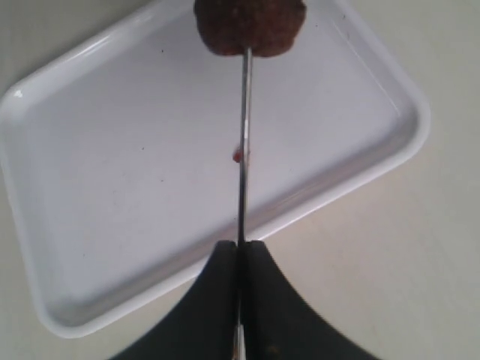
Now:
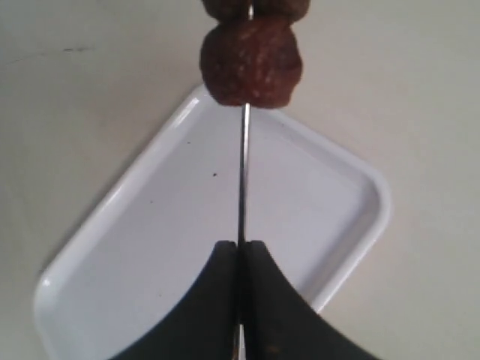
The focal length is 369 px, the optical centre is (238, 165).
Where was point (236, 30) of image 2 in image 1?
moved
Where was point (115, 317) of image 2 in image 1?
[88, 154]
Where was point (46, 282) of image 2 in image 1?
[19, 93]
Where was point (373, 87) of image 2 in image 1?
[454, 9]
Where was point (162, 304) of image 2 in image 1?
[144, 157]
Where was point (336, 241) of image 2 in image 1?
[351, 154]
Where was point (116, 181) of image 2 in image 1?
[125, 12]
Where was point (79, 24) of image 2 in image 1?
out of view
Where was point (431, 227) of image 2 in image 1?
[455, 172]
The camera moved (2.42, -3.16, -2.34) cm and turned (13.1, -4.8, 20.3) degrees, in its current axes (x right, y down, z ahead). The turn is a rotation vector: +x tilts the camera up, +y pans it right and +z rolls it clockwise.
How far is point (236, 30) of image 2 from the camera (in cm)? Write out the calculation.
In image 1: it moved, so can't triangulate
Depth ≈ 9.3 cm
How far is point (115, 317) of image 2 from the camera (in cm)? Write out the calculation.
In image 1: (88, 154)
Lens distortion: small
With the camera's turn undone = (88, 154) rotated by (-13.1, 4.8, -20.3) degrees = (138, 285)
Parallax in y = 285 − 317 = -32 px
Pixels from centre = 285 − 165 = 120 px
Depth = (focal length × move down − pixels from centre × move ahead) / parallax = (369 × (-3.16) − 120 × (-2.34)) / (-32) = (-1166.04 − (-280.8)) / (-32) = -885.24 / (-32) = 27.7 cm
